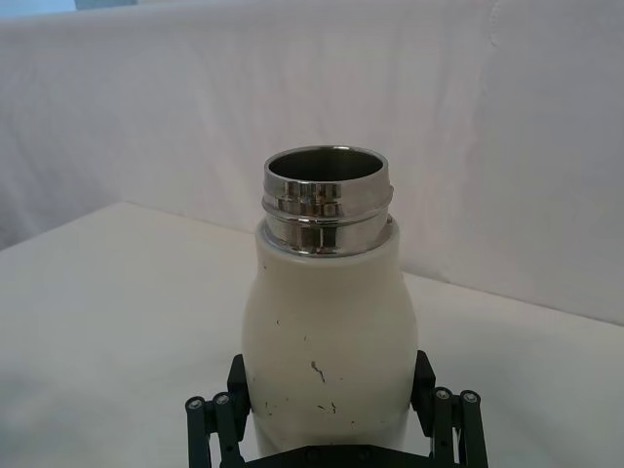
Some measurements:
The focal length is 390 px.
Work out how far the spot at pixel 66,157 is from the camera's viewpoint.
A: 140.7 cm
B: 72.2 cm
B
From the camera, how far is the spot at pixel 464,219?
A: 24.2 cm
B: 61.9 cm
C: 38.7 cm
C
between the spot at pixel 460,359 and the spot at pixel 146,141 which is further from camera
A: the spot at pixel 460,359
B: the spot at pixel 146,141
B
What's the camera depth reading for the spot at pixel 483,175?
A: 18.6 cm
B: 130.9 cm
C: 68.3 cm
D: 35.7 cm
D
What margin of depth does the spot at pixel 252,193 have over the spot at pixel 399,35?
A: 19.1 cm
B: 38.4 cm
A
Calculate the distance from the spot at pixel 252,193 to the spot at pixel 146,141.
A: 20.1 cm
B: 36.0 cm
A
